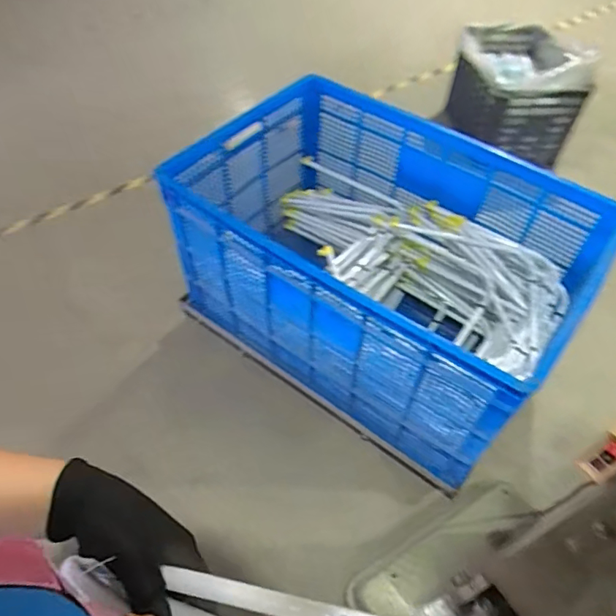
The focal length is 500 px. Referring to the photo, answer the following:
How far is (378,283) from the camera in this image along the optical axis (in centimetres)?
156.1

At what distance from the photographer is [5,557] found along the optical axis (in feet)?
0.794

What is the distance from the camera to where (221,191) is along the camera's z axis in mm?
1515

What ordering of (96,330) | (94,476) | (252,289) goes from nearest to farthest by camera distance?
(94,476) < (252,289) < (96,330)

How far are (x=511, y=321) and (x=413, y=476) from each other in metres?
0.535

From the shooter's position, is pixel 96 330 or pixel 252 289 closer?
pixel 252 289

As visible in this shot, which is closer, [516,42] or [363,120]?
[363,120]

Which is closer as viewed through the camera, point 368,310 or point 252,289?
point 368,310

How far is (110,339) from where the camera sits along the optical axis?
2010mm

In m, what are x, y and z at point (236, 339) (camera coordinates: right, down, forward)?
(-0.241, 0.107, 1.684)

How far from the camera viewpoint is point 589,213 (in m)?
1.286

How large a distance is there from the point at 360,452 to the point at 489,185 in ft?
2.865

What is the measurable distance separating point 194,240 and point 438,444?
0.891 meters

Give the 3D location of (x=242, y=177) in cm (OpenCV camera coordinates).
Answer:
(-20.9, -41.7, 161.3)

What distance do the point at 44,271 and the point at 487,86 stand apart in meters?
2.023

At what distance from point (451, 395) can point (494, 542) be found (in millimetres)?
457

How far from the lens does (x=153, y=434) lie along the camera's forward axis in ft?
5.176

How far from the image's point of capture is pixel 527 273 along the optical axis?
1443 mm

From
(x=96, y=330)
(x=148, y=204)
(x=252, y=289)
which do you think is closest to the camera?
(x=252, y=289)

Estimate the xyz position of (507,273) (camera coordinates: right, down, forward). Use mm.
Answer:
(598, -102, 1478)

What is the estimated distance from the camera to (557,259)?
4.579ft

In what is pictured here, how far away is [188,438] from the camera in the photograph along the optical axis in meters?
1.582

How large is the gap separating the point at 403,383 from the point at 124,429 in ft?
3.011
